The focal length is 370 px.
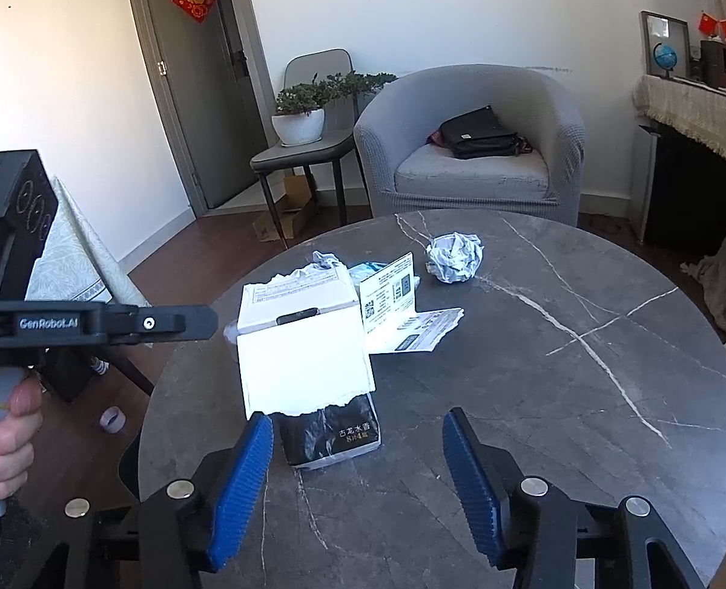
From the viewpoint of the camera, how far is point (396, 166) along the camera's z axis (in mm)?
1137

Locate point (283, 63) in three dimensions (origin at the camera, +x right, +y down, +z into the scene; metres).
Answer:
(-0.384, -1.145, 1.549)

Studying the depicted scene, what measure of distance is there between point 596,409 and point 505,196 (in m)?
0.94

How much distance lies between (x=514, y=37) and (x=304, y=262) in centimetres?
145.9

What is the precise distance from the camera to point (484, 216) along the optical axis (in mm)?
425

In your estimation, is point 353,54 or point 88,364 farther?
point 353,54

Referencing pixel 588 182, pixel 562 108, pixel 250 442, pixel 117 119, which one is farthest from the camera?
pixel 117 119

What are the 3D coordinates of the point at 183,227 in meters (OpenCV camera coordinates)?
(-1.195, -0.462, 2.256)

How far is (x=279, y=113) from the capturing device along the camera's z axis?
131.8 cm

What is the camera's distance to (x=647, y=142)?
1.03m

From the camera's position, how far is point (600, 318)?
253mm

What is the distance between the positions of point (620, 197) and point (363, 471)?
1.75 metres

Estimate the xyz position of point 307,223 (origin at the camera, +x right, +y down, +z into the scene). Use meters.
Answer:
(-0.276, -0.356, 1.822)

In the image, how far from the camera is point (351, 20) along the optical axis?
4.372ft

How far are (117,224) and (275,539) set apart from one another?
7.265 ft

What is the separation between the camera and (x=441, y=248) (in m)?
0.31

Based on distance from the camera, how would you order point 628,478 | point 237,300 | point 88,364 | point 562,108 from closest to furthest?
point 628,478 < point 237,300 < point 562,108 < point 88,364

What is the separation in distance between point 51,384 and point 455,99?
6.213 ft

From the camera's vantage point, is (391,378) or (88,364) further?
(88,364)

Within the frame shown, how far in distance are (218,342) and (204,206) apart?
7.725ft

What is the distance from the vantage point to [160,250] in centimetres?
203.3

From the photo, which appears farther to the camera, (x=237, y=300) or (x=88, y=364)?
(x=88, y=364)

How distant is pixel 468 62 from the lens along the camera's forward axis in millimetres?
1305
